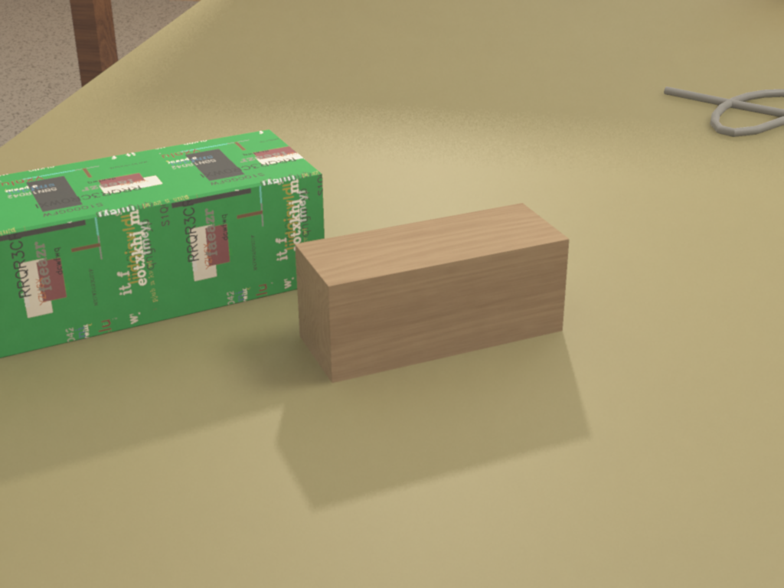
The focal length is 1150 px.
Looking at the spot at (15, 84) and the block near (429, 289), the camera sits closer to the block near (429, 289).
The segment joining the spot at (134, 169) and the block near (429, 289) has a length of 4.4 inches.
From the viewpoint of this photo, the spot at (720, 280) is 15.7 inches away.
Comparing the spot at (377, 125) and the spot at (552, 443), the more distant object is the spot at (377, 125).
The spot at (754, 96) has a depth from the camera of 22.3 inches.
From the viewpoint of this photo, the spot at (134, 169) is 15.0 inches away.
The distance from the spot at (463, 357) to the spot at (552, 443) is 2.0 inches.
